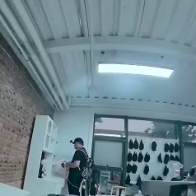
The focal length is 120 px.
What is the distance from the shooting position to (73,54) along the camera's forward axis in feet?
7.606

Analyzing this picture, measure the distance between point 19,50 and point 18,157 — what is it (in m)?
1.749

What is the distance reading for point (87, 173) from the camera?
2.093 metres

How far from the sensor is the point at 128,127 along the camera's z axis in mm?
3650

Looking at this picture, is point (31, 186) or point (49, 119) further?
point (49, 119)

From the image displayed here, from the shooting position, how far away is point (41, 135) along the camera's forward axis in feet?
6.450

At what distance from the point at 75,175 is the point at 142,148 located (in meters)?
2.136

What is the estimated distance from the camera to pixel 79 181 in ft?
6.565

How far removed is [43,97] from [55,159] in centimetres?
157.2

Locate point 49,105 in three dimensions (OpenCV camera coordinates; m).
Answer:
(-1.244, 0.146, 3.066)

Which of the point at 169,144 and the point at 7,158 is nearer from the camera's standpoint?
the point at 7,158

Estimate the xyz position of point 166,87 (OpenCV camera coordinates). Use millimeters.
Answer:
(1654, -318, 3145)

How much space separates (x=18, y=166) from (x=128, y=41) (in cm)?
260.0

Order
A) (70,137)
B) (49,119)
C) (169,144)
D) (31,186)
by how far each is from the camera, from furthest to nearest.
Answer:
1. (169,144)
2. (70,137)
3. (49,119)
4. (31,186)

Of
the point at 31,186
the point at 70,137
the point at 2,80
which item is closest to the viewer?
the point at 2,80

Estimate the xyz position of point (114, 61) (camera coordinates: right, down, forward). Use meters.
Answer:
(0.322, -0.676, 2.449)

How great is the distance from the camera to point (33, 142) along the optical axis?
1.877 meters

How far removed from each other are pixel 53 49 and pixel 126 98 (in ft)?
7.869

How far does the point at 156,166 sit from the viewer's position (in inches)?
125.08

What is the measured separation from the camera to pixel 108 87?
10.733ft

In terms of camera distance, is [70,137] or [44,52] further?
[70,137]

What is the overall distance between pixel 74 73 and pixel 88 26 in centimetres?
117.3

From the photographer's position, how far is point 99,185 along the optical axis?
2756mm
